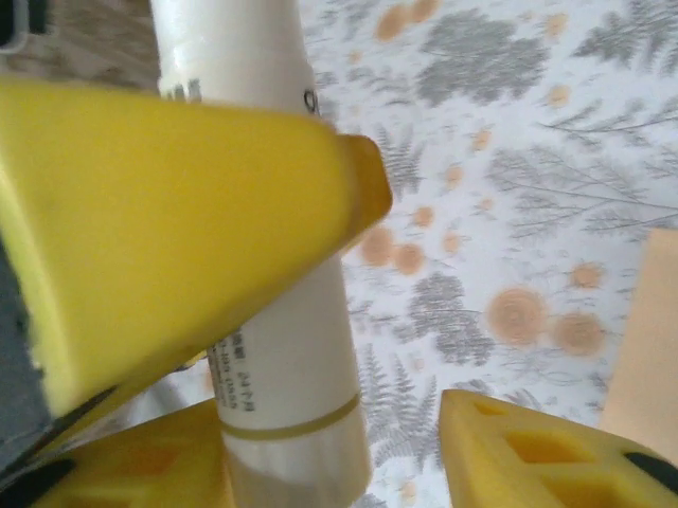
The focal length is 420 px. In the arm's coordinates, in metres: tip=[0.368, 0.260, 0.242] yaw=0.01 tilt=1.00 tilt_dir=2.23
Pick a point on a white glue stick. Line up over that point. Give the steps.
White glue stick: at (283, 370)
Going straight down, the gripper lands at: (598, 384)
Gap right in the picture ~ 0.018 m (as if seen from straight overhead; perspective puts the point's pixel left of the landing spot)
Gap up in the picture ~ 0.009 m
Picture right, in the arm's axes = (cos(yaw), sin(yaw)) = (cos(0.01), sin(0.01)) = (1.000, 0.010)
Picture up, in the arm's axes = (-sin(yaw), cos(yaw)) = (-0.010, 1.000)
Move = gap right * picture right + gap up * picture up = 0.018 * (1.000, 0.010) + 0.009 * (-0.010, 1.000) = (0.018, 0.009) m
Target = tip + move = (0.368, 0.260) + (0.018, 0.009) = (0.386, 0.269) m
Length of the move = sqrt(0.018**2 + 0.009**2) = 0.02012 m
Already lined up (within 0.02 m)? 0.02012 >= 0.02, so no
